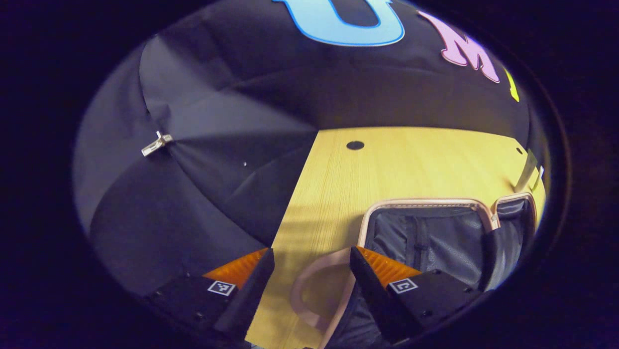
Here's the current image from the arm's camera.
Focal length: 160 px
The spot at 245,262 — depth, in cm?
9.7 cm
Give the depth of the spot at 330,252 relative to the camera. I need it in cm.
19.1 cm
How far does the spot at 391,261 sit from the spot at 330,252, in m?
0.113 m
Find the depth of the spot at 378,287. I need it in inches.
2.6 in
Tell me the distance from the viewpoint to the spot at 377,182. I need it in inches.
10.3 in
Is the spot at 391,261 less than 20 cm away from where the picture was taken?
yes
